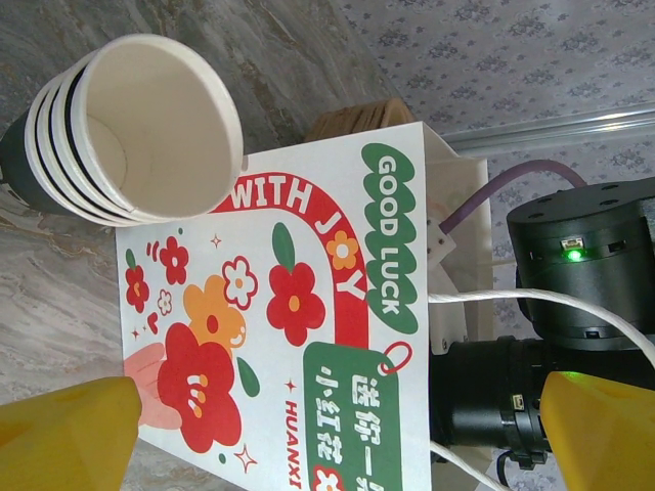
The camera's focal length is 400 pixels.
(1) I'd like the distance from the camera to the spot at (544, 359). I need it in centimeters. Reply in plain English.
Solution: The range from the camera to the spot at (544, 359) is 19.6 centimeters.
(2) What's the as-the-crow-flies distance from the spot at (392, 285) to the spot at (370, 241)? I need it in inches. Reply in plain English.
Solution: As the crow flies, the spot at (392, 285) to the spot at (370, 241) is 0.9 inches.
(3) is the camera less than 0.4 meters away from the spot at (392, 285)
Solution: Yes.
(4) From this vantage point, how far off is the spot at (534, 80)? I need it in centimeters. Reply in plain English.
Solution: The depth of the spot at (534, 80) is 69.5 centimeters.
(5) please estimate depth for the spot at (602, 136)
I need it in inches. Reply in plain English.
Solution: The spot at (602, 136) appears at a camera distance of 29.2 inches.
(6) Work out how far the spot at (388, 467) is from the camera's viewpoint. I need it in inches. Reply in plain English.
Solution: From where the picture was taken, the spot at (388, 467) is about 7.7 inches away.
